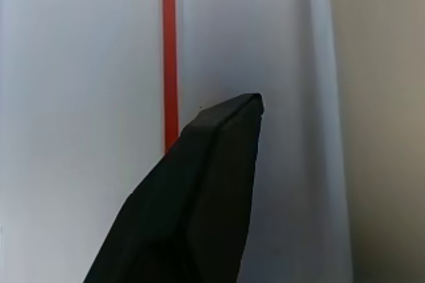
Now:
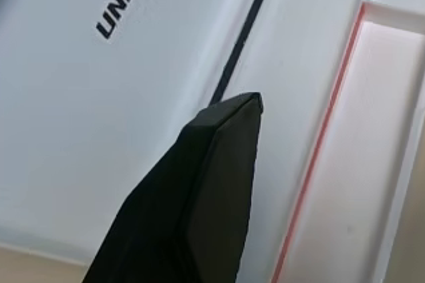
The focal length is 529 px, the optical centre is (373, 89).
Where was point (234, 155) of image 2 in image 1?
on the gripper
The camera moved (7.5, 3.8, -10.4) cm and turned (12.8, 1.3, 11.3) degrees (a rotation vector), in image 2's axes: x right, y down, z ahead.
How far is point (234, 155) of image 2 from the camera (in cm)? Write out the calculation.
Match in image 1: it moves with the camera, so can't triangulate
Depth by eye ≈ 10.2 cm
